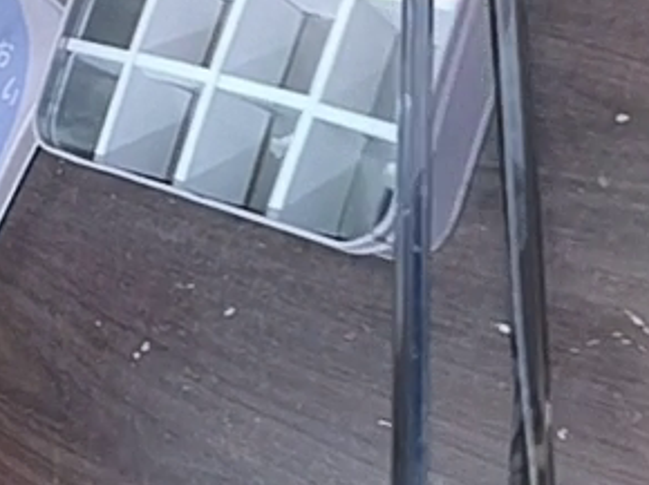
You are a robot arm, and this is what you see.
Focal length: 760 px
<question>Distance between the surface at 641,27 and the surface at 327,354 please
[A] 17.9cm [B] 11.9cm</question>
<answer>A</answer>
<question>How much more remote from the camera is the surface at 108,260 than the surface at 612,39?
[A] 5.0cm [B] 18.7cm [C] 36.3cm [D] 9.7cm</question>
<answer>D</answer>
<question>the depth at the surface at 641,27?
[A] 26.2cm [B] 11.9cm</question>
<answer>A</answer>
